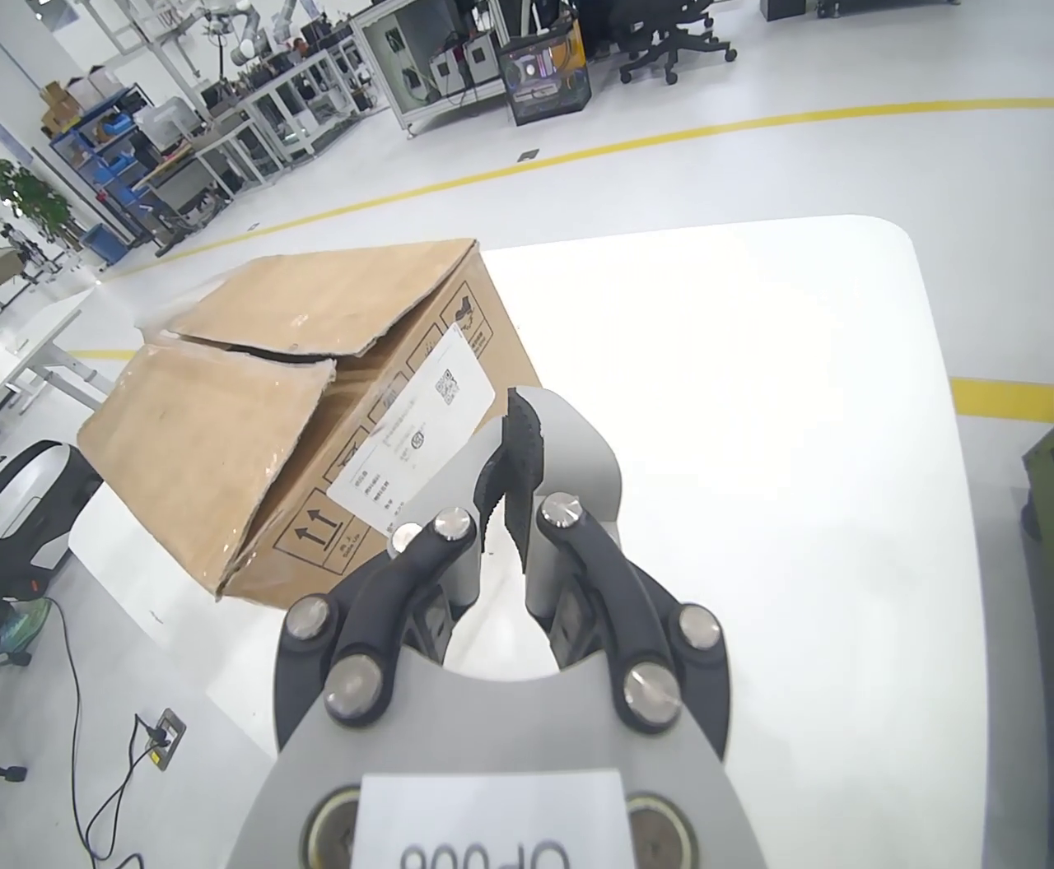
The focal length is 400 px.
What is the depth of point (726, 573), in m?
0.238
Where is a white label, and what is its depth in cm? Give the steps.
Position in the image: (419, 429)
Edges: (359, 517), (476, 358)
Apparent span = √((476 − 359)² + (517 − 358)²) = 197 px
Actual span ≈ 12.6 cm
Distance from the camera = focal length × actual span ÷ apparent span = 400 × 12.6 ÷ 197 = 25.6 cm
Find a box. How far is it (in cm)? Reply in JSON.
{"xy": [230, 412], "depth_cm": 22.3}
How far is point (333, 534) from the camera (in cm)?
21.0
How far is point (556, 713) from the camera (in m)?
0.055
